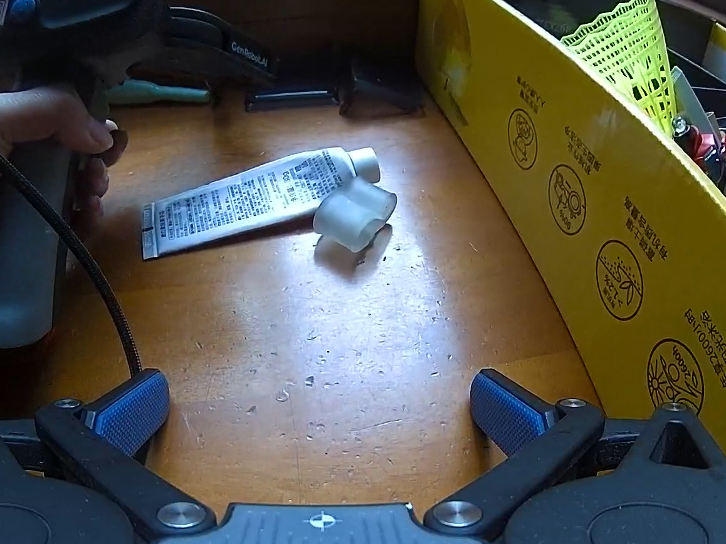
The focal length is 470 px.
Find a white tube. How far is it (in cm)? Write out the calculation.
Position in the image: (281, 189)
Opposite edges: (142, 229), (377, 162)
Apparent size = sqrt((377 - 142)^2 + (229 - 162)^2) = 244 px
True size: about 12.1 cm
Depth = focal length * true size / apparent size = 470 * 12.1 / 244 = 23.3 cm
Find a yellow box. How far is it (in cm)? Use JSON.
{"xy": [675, 305], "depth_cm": 11.5}
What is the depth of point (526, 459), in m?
0.069
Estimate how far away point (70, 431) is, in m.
0.075
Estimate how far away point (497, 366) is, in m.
0.167
